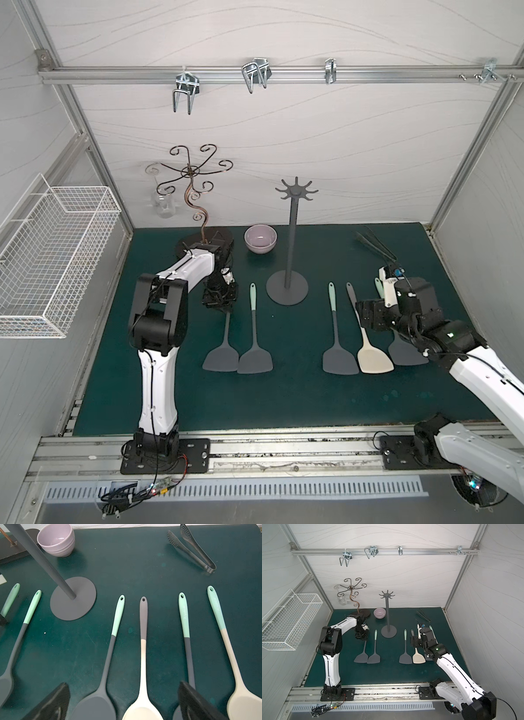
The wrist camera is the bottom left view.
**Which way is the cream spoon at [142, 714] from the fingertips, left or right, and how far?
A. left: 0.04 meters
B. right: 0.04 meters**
B

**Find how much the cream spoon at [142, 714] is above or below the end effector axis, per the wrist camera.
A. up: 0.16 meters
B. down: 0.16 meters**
B

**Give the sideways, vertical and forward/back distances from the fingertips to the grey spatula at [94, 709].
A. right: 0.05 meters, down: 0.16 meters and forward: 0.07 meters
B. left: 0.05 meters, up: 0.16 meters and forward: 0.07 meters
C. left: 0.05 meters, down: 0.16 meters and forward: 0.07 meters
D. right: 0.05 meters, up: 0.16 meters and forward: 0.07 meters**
C

